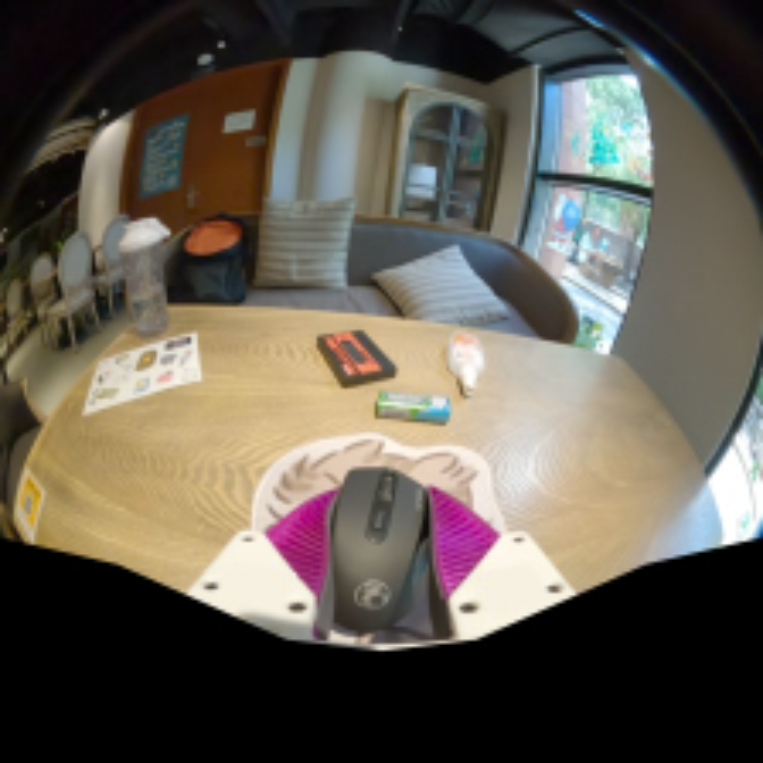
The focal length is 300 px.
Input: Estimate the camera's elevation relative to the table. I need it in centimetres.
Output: approximately 23.6 centimeters
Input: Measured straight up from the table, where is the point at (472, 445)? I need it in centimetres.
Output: approximately 0.0 centimeters
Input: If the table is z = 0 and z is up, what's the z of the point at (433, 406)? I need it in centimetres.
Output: approximately 1.9 centimeters
